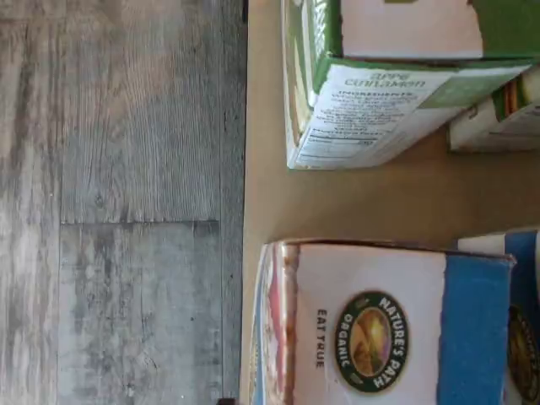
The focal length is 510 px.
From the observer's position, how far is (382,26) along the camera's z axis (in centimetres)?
14.8

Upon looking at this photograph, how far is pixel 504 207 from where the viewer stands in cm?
34.6

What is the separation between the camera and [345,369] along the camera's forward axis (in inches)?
5.69

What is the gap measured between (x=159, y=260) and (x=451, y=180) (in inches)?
9.31

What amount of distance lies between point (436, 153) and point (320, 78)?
0.206 m

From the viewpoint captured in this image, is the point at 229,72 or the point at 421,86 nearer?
the point at 421,86

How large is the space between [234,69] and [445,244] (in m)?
0.228

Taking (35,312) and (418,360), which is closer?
(418,360)

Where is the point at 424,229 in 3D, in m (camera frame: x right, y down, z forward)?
(0.100, 0.012, 0.345)

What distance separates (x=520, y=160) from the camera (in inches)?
13.75

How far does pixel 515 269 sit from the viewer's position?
258 mm

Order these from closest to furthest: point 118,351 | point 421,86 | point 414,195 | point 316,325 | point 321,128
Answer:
point 316,325, point 421,86, point 321,128, point 414,195, point 118,351

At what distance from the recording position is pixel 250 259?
0.344m

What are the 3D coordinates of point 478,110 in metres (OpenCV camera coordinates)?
(0.116, -0.058, 0.294)

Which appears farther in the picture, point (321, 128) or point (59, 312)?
point (59, 312)

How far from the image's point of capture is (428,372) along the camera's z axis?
14.4cm

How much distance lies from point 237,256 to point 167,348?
0.305ft

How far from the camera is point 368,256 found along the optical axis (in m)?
0.145

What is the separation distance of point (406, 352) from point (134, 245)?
1.045 ft

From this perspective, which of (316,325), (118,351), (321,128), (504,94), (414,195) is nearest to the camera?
(316,325)

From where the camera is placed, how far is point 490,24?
0.491ft

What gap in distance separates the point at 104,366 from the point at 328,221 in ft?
0.730

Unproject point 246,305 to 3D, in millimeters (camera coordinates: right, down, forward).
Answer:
(-20, 63, 342)
